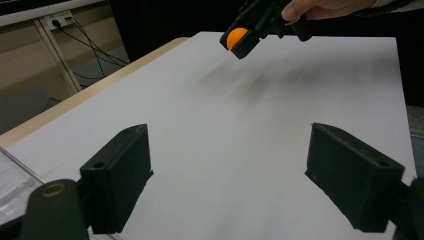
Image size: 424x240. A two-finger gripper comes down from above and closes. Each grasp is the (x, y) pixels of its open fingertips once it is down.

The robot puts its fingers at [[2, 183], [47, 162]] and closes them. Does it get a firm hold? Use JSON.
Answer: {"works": true}

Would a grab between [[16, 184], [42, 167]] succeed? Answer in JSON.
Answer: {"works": true}

